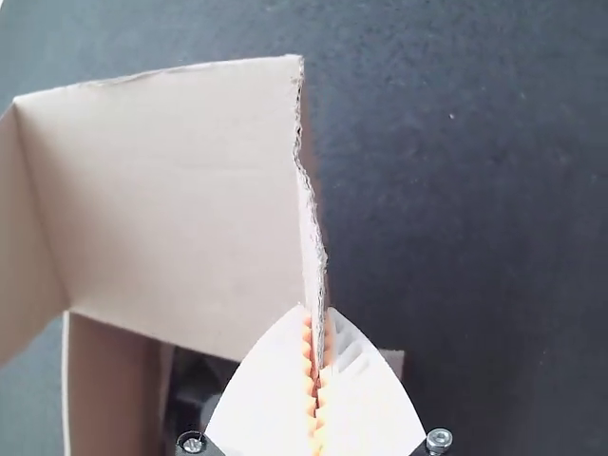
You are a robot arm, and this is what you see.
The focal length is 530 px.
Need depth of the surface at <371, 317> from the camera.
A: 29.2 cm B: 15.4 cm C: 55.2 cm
A: 29.2 cm

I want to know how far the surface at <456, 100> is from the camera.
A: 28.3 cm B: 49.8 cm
A: 28.3 cm

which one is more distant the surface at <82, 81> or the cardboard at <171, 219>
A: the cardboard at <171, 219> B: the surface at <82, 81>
B: the surface at <82, 81>

